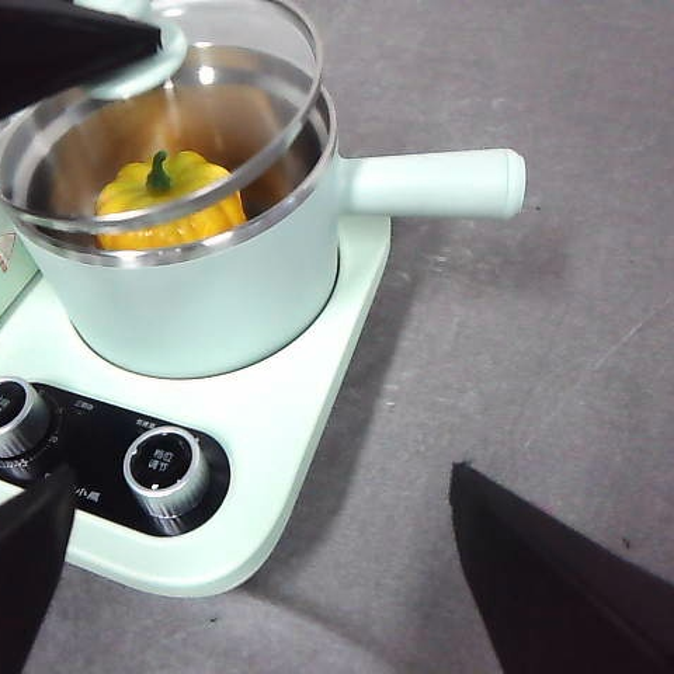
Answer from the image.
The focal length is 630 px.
Which vertical adjustment, up or down in the camera picture, aims the jaws straight at the yellow pumpkin @ (x=170, y=204)? Format: JSON
Answer:
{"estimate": "up"}
Which way is the yellow pumpkin @ (x=170, y=204), left or right of the gripper jaws? Format: JSON
Answer:
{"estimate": "left"}
